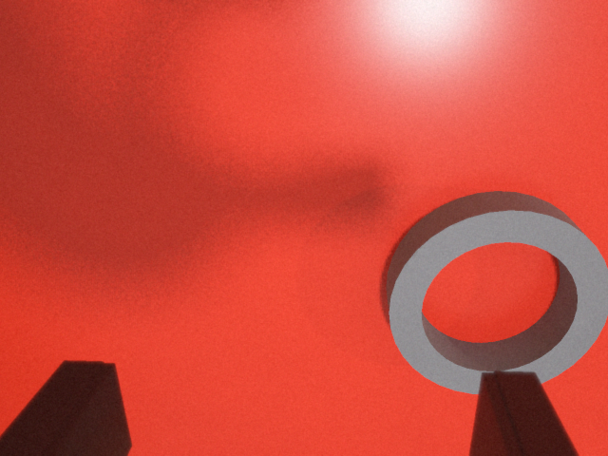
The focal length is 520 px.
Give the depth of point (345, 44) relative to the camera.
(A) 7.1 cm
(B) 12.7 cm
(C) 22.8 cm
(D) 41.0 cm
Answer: C
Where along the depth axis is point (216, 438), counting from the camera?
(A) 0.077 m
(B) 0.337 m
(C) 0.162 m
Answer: B
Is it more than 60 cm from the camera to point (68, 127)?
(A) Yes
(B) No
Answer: B
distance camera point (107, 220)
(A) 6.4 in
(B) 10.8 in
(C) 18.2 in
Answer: B
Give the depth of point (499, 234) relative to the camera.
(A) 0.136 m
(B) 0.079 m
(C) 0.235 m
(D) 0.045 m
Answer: C
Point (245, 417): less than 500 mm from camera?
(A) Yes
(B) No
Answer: A
